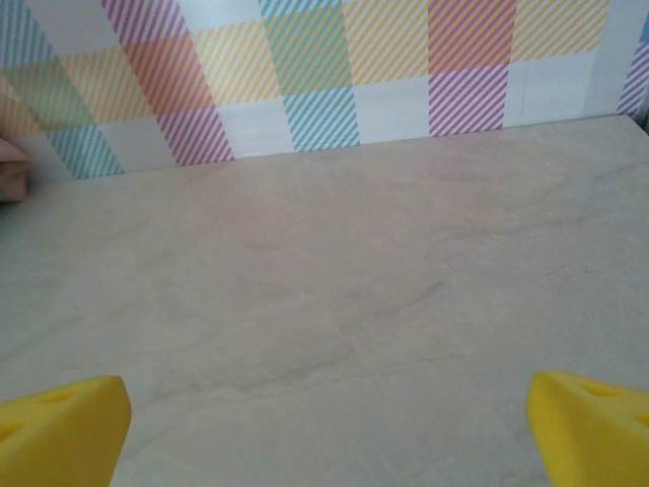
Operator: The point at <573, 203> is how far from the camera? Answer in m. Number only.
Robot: 0.371
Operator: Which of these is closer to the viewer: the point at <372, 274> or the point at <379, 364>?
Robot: point at <379, 364>
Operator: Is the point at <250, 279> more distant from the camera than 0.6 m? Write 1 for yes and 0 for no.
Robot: 0
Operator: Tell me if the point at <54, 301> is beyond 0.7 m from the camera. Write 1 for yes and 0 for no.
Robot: 0
